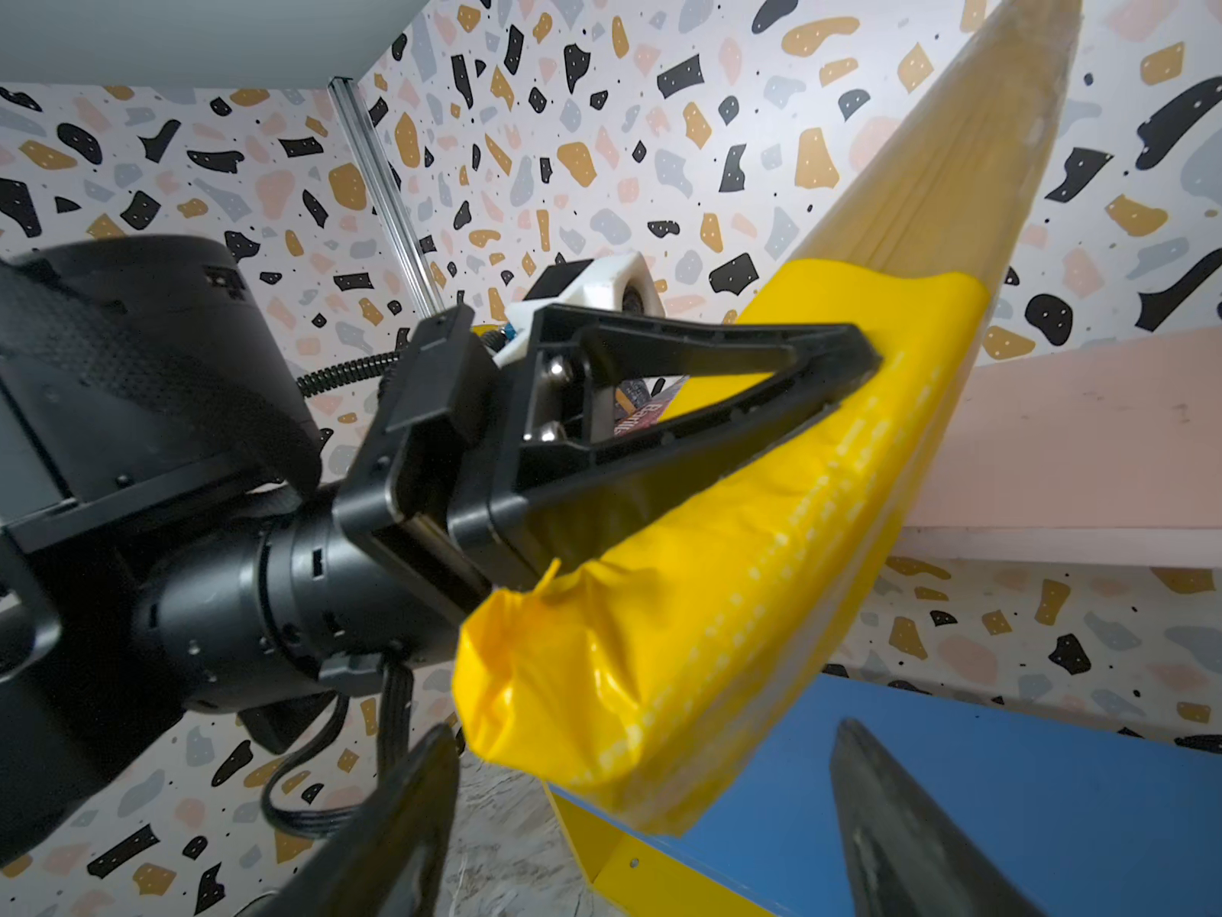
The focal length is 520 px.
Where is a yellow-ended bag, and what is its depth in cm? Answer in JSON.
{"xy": [628, 676], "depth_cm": 7.8}
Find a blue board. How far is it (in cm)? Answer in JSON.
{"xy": [1117, 823], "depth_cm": 31.7}
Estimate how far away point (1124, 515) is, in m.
0.159
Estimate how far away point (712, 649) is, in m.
0.080
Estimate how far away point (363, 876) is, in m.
0.062
